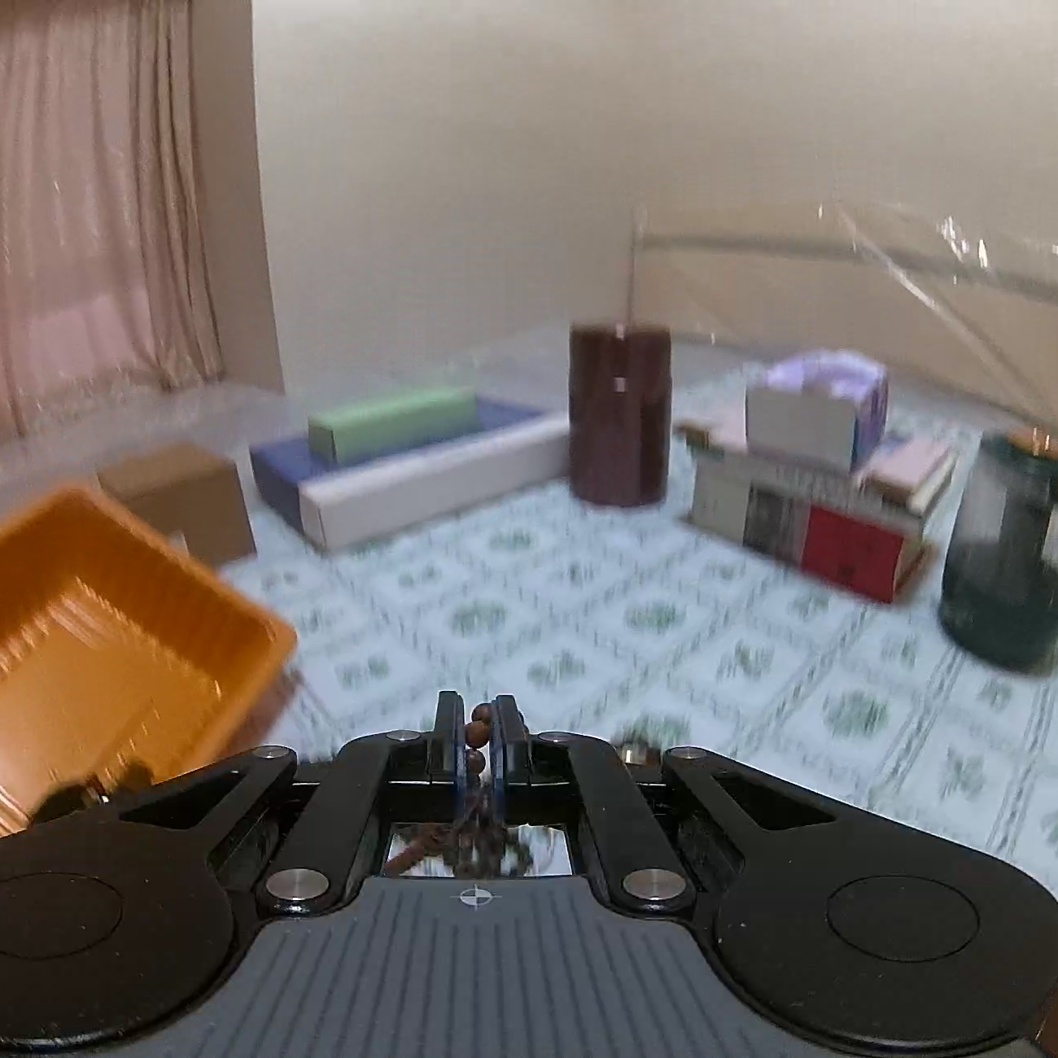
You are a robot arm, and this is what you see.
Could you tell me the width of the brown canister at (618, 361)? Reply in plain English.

The breadth of the brown canister at (618, 361) is about 4.2 inches.

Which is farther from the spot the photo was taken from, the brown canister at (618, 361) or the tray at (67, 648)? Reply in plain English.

Between the brown canister at (618, 361) and the tray at (67, 648), the object deeper in the scene is the brown canister.

